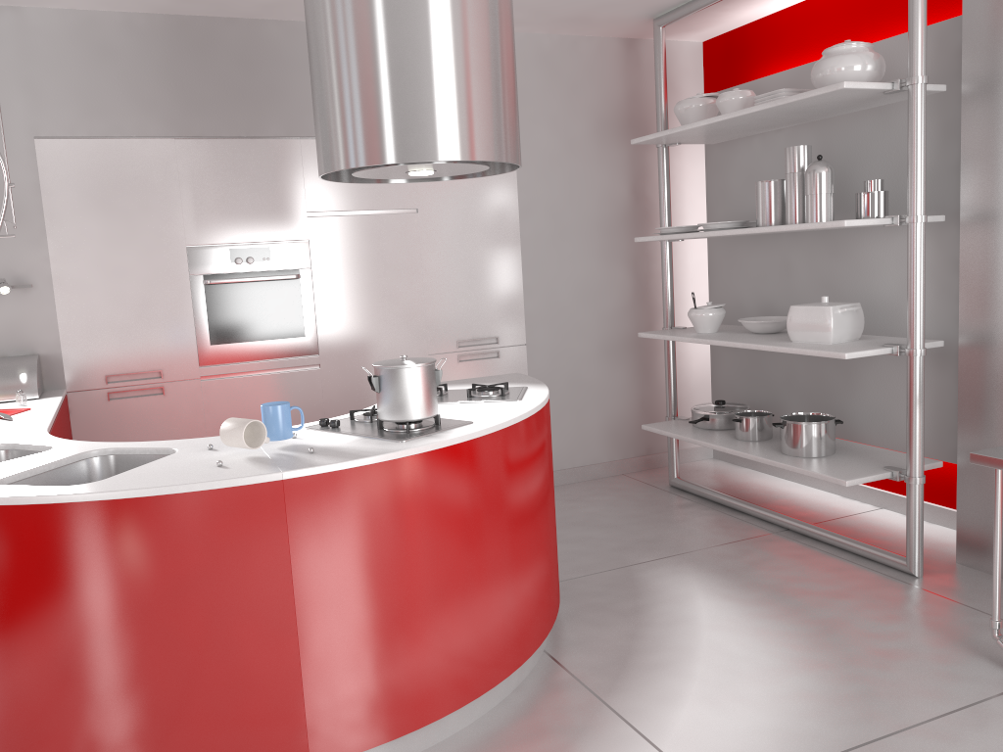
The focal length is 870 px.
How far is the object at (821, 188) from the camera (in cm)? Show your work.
Edges: (819, 154), (818, 222)
Actual span ≈ 27.9 cm
Apparent span = √((819 − 818)² + (222 − 154)²) = 68 px
Distance from the camera = focal length × actual span / apparent span = 870 × 27.9 / 68 = 357.0 cm
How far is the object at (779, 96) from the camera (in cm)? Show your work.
Edges: (754, 102), (800, 90)
Actual span ≈ 21.5 cm
Apparent span = √((800 − 754)² + (102 − 90)²) = 48 px
Distance from the camera = focal length × actual span / apparent span = 870 × 21.5 / 48 = 389.7 cm
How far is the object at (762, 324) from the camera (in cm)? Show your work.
Edges: (738, 321), (786, 319)
Actual span ≈ 24.0 cm
Apparent span = √((786 − 738)² + (321 − 319)²) = 48 px
Distance from the camera = focal length × actual span / apparent span = 870 × 24.0 / 48 = 435.0 cm
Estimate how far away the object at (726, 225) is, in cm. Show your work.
Edges: (698, 227), (755, 223)
Actual span ≈ 27.4 cm
Apparent span = √((755 − 698)² + (227 − 223)²) = 57 px
Distance from the camera = focal length × actual span / apparent span = 870 × 27.4 / 57 = 418.2 cm
